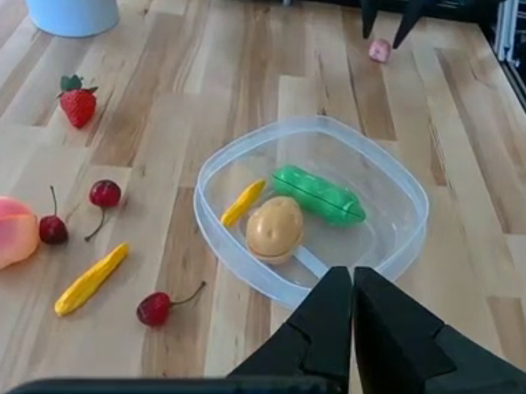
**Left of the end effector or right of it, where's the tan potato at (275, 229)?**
left

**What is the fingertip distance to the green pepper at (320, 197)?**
281mm

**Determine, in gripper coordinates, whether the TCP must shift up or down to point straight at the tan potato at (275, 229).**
down

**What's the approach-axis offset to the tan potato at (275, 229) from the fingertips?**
227mm

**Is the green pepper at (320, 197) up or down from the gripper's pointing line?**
down

